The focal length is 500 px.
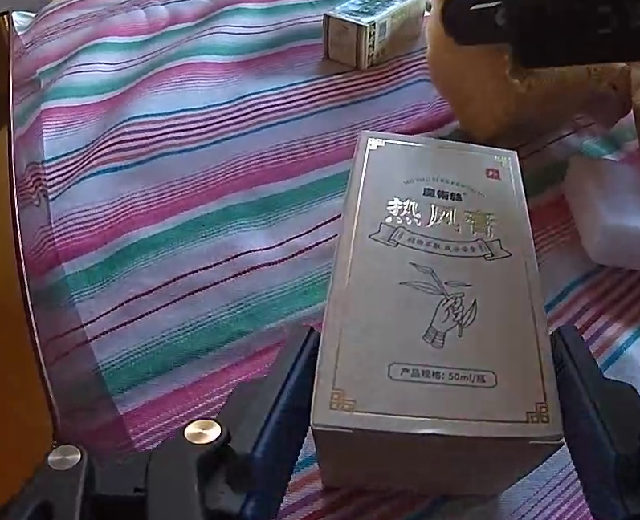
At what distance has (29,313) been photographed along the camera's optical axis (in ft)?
0.34

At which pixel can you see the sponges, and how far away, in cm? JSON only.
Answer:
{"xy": [509, 100], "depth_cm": 17.8}

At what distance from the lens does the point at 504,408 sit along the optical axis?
9.1 cm

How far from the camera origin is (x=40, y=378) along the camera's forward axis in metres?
0.09

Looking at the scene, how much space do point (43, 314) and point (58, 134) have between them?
0.505 feet

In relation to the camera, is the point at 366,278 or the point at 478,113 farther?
the point at 478,113

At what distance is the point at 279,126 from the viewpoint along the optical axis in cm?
23.8

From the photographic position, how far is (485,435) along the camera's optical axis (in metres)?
0.09

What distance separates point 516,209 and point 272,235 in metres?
0.10

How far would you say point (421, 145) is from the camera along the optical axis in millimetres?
137

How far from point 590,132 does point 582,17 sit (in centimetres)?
16.7

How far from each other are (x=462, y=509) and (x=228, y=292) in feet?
0.34

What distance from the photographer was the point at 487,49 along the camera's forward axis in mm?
170

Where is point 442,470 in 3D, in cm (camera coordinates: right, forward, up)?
(2.6, 10.7, -5.1)

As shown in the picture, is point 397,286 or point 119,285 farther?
point 119,285

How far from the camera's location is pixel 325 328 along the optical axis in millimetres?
104

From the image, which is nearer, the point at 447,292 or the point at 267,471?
the point at 267,471

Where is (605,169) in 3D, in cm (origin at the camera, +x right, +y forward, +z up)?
(12.1, 18.3, 3.8)

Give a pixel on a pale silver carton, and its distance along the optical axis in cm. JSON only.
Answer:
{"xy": [435, 285], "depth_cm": 10.9}
